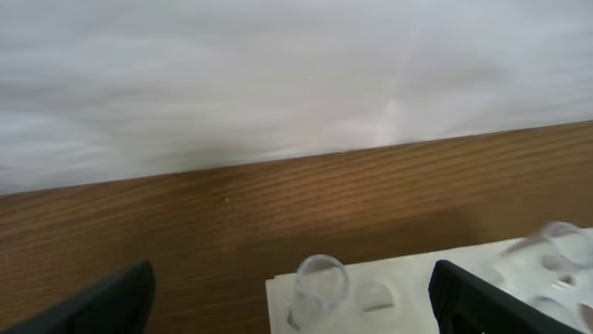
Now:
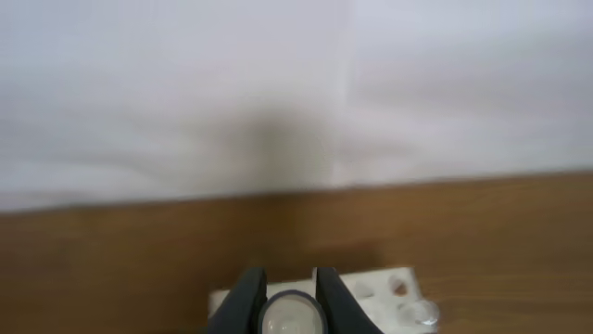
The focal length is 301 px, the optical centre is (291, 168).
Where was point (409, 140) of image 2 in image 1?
[490, 62]
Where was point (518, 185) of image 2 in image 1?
out of view
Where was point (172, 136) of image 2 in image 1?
[133, 49]
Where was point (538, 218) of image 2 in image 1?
out of view
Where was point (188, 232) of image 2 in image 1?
[164, 226]
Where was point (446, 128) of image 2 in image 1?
[544, 39]
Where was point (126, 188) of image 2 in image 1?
[55, 165]
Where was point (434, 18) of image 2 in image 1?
out of view
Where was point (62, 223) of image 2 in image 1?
out of view
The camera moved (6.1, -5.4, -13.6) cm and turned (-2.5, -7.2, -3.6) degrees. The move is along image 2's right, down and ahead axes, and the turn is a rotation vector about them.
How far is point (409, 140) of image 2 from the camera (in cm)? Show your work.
In image 1: (490, 62)
Lens distortion: small
Without the rotation = (490, 62) rotated by (2.5, 7.2, 3.6) degrees = (562, 51)
Parallax in x = 562 - 409 = 153 px
Pixels from centre = 562 - 291 = 271 px
Depth = (focal length * move right - pixels from centre * move ahead) / parallax = (301 * 6.1 - 271 * (-13.6)) / 153 = (1836.1 - (-3685.6)) / 153 = 5521.7 / 153 = 36.1 cm
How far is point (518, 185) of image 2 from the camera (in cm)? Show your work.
In image 1: out of view, so can't triangulate
Estimated depth ≈ 41.8 cm
